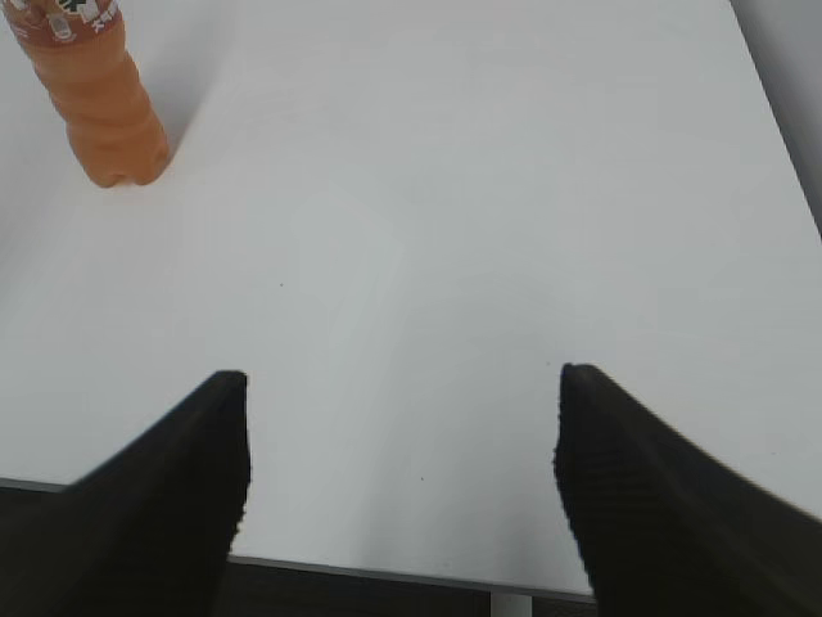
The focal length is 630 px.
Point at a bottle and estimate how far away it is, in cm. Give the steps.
Location: (72, 39)
Edges: (53, 102), (132, 62)
Size in the image = √((132 - 53)² + (102 - 62)²) = 89 px
Actual size ≈ 5.0 cm
Depth = focal length × actual size / size in the image = 630 × 5.0 / 89 = 35.4 cm
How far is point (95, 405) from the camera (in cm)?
35.5
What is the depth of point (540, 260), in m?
0.44
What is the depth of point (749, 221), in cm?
47.6
